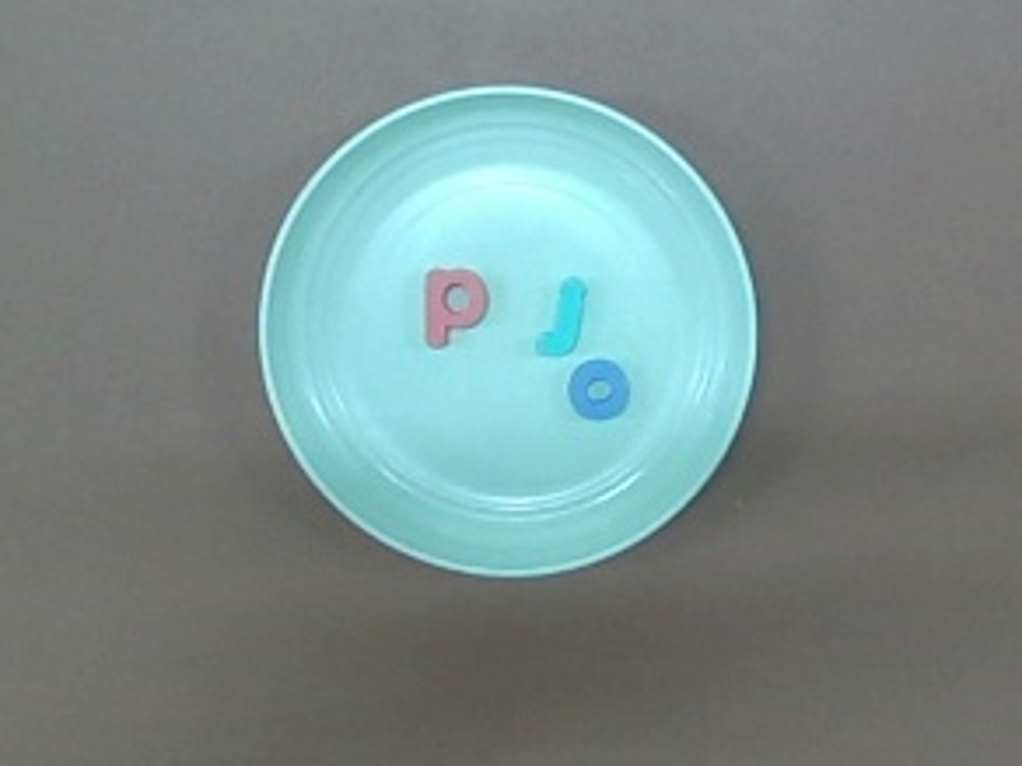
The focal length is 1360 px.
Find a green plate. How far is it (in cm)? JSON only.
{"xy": [512, 295], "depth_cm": 55.5}
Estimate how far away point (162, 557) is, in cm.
57.2
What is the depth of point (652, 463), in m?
0.558
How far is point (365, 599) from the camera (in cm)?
57.8
